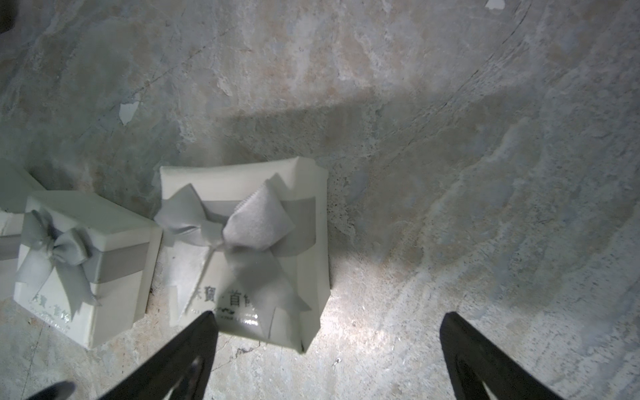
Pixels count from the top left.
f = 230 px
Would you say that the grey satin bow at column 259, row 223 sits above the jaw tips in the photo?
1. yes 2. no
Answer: 1. yes
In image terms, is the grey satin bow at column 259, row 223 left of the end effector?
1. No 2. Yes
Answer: 2. Yes
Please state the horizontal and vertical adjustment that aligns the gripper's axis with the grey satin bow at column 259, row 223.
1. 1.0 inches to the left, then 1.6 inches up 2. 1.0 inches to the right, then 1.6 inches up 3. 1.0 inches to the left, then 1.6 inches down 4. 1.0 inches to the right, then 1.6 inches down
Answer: 1. 1.0 inches to the left, then 1.6 inches up
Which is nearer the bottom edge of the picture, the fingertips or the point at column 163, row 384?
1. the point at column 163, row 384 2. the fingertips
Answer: 1. the point at column 163, row 384
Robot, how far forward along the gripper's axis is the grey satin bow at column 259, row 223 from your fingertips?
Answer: 0.4 inches
